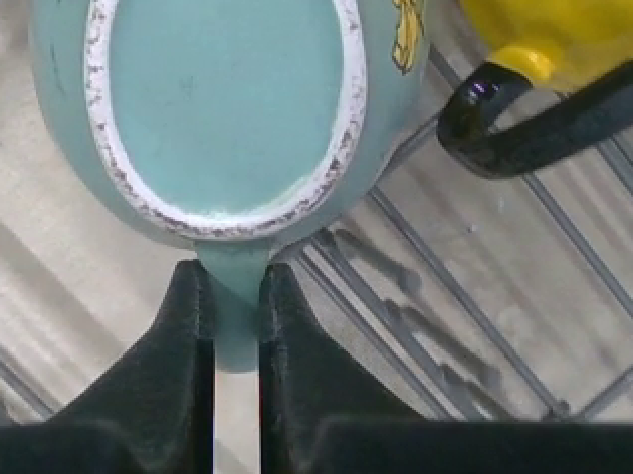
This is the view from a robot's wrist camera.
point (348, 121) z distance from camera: 4.7 in
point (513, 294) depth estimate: 11.5 in
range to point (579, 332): 11.8 in
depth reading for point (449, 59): 10.5 in
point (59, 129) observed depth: 4.9 in
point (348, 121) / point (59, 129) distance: 1.8 in
